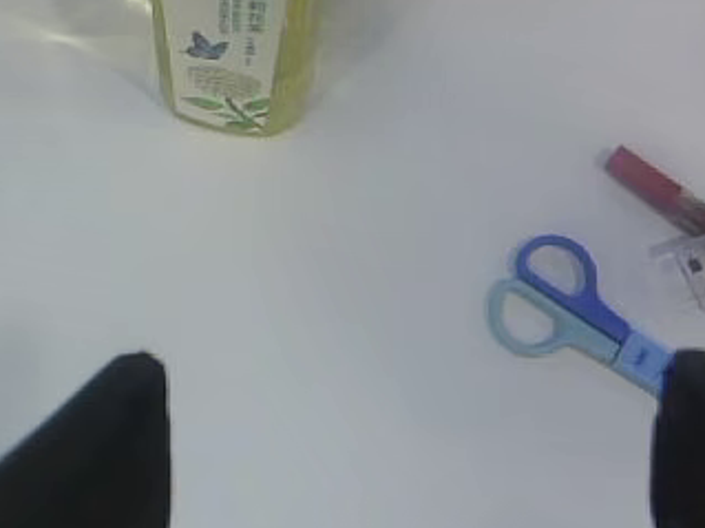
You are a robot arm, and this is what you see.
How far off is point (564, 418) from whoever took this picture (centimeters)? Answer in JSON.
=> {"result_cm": 43.7}
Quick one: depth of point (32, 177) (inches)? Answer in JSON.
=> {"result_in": 17.5}
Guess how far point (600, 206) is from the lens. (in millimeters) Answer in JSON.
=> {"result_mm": 467}
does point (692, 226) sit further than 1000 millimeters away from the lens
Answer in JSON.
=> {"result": false}
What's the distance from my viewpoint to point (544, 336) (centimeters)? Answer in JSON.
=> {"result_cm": 44.6}
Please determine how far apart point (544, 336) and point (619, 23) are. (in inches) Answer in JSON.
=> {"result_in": 6.3}
